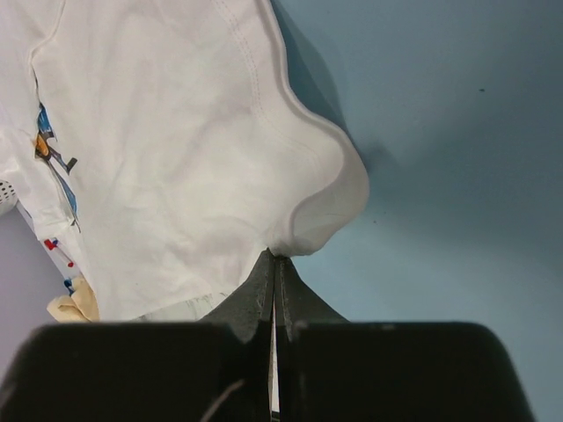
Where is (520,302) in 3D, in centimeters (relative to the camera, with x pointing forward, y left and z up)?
(12.1, -8.6, -3.2)

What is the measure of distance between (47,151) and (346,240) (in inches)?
16.83

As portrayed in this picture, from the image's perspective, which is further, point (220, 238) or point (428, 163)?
point (220, 238)

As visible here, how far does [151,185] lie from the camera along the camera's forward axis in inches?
10.10

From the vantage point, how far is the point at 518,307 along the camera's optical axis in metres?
0.122

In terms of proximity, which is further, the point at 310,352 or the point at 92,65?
the point at 92,65

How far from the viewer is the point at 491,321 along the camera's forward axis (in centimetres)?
13.2

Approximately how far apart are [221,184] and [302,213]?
7.3cm

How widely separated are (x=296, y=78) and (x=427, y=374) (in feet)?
0.426

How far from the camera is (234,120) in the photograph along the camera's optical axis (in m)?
0.170

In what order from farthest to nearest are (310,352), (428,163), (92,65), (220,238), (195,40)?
(92,65) > (220,238) > (195,40) > (428,163) > (310,352)

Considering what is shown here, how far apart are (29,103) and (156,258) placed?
23.7 centimetres

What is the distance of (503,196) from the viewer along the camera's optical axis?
109mm

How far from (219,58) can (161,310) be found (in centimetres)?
27.3

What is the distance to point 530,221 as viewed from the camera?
10.8 centimetres

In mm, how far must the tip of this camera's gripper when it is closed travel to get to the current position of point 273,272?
31

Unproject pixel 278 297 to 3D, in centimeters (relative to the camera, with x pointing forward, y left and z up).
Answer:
(9.7, 0.0, -2.4)

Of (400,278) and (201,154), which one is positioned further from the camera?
(201,154)

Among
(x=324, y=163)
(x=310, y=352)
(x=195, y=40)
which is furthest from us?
(x=195, y=40)

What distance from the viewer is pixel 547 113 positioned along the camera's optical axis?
3.65 inches

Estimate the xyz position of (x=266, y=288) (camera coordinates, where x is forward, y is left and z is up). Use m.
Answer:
(0.100, 0.004, -0.022)

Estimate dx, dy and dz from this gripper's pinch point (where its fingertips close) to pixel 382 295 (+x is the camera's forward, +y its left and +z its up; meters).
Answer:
(0.015, -0.051, -0.019)

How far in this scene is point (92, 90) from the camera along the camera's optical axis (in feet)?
0.845

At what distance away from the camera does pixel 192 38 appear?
16.6cm

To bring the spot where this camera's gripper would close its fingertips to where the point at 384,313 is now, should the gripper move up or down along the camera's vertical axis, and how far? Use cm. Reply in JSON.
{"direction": "down", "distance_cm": 2.9}

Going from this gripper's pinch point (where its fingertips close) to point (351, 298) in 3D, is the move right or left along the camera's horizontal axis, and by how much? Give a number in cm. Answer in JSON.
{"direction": "right", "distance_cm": 3.9}

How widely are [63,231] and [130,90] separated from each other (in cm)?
42.8
